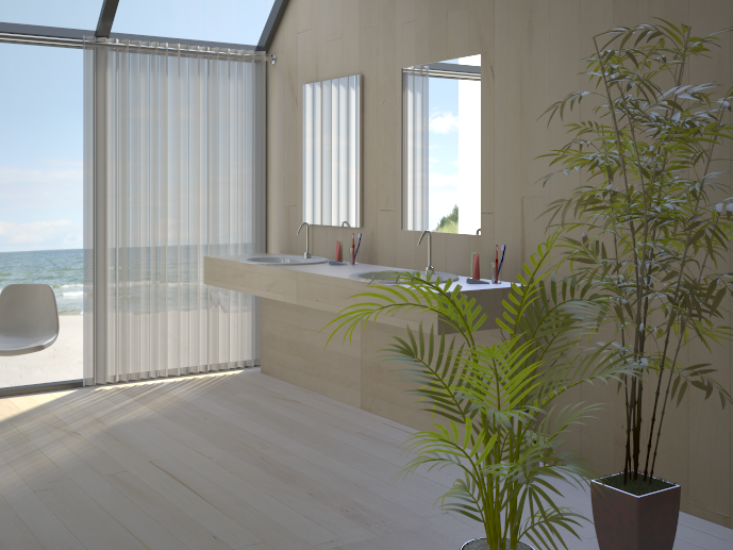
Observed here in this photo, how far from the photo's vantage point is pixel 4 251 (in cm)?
1508

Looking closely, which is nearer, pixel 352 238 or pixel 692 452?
pixel 692 452

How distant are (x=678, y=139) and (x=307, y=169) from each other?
3.35m

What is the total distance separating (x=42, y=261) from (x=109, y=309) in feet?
33.6

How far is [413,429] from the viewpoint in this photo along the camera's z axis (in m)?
4.80

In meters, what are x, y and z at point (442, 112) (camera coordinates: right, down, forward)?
(0.38, -0.82, 4.69)

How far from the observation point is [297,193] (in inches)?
235

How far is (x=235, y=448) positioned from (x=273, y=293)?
989mm

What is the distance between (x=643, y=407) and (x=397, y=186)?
188 centimetres

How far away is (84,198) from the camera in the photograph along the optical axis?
18.4ft

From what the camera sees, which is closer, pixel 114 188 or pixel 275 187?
pixel 114 188

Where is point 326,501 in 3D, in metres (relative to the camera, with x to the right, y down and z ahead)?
(-0.16, 0.87, 3.73)

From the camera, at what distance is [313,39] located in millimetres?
5719

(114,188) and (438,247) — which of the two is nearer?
(438,247)

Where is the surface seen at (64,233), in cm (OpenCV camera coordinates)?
(-492, -68, 1539)

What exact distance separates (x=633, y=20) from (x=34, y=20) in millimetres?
13319

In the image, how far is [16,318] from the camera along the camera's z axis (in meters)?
5.25

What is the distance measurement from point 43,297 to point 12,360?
1082 centimetres

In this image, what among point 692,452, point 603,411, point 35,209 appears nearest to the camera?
point 692,452

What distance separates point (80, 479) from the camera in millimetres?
4015

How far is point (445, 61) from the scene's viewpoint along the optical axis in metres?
4.64

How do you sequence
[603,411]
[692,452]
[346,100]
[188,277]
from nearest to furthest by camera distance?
1. [692,452]
2. [603,411]
3. [346,100]
4. [188,277]

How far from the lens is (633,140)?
2.79m
